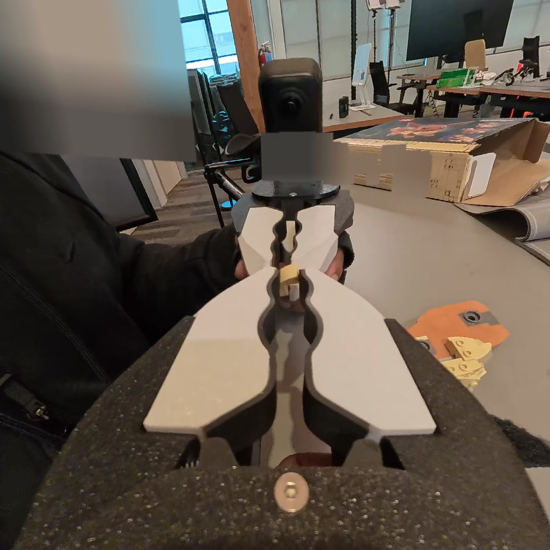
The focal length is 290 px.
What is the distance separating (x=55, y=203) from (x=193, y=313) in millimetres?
164

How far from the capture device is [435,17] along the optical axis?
4.150 m

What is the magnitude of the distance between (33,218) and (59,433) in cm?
16.5

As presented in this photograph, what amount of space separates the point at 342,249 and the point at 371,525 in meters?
0.204

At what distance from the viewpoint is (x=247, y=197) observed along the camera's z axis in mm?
245

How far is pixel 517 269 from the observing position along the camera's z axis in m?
0.302

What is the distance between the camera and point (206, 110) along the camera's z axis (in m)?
1.745

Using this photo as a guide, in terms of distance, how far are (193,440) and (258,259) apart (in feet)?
0.396

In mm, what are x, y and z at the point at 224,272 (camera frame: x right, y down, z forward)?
(-54, -2, 329)

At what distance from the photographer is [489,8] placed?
157.08 inches

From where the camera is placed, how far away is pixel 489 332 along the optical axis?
200 millimetres

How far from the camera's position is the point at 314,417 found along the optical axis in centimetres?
7.1

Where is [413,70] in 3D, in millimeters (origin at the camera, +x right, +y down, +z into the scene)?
(2388, -3460, 5015)

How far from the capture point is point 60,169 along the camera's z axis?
0.317 metres

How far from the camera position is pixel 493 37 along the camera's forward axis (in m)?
4.194

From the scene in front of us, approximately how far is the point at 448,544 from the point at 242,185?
3.086 meters

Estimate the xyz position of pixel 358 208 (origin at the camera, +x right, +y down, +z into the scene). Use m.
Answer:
(0.148, -0.113, 0.503)
